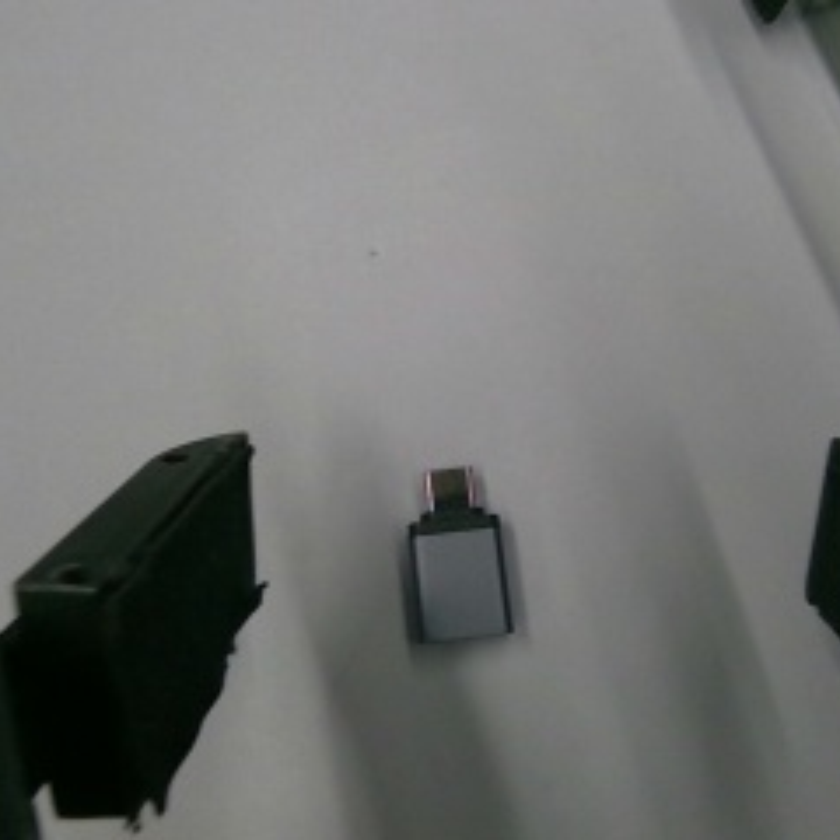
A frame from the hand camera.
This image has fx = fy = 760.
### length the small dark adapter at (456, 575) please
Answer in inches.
1 inch

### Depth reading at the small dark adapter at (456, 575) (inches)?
5 inches

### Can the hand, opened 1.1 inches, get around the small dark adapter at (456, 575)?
yes

